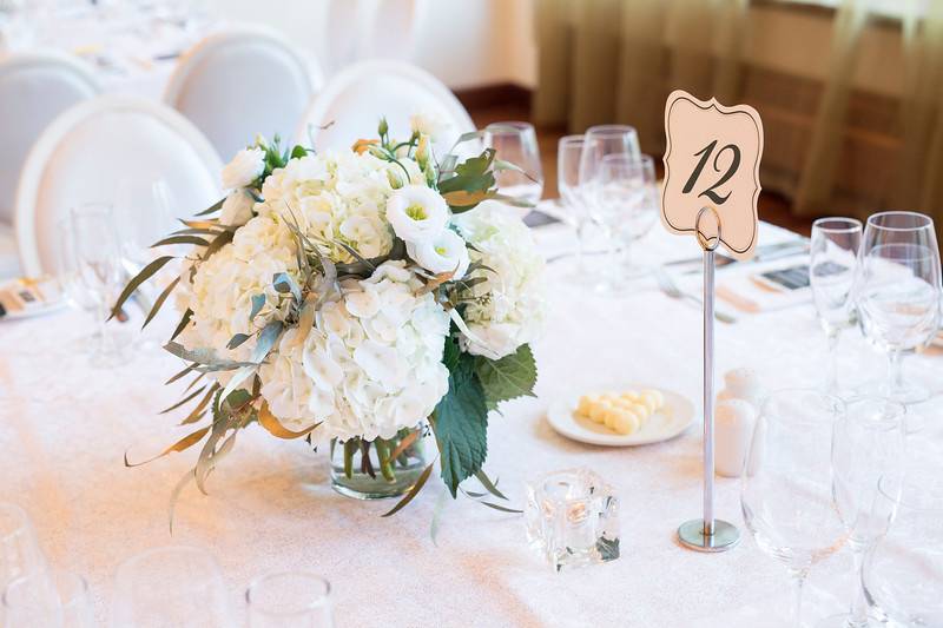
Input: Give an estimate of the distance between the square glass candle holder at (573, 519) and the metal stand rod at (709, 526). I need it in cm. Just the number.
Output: 12
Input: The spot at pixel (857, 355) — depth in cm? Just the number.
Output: 194
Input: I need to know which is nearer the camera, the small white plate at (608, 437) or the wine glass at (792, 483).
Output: wine glass
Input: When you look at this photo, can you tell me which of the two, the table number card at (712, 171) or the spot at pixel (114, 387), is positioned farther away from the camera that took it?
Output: spot at pixel (114, 387)
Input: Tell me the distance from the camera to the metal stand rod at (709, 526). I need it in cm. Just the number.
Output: 157
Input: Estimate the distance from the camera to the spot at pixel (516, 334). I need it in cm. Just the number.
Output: 159
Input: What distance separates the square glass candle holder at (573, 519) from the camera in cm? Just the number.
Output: 156
